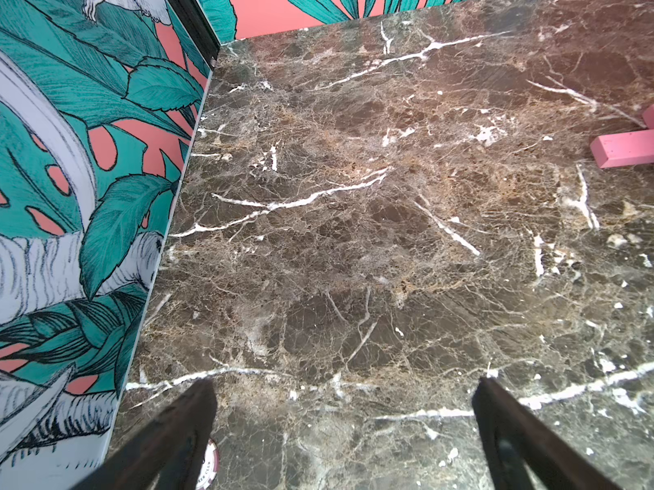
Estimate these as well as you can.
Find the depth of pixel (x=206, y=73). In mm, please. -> Approximately 532 mm.
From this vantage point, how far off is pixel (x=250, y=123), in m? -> Approximately 0.403 m.
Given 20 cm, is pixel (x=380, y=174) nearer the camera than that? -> No.
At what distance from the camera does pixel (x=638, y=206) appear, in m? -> Approximately 0.249 m.
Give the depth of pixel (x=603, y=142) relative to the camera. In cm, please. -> Approximately 26.2 cm.
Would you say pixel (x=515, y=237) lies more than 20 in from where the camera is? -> No.
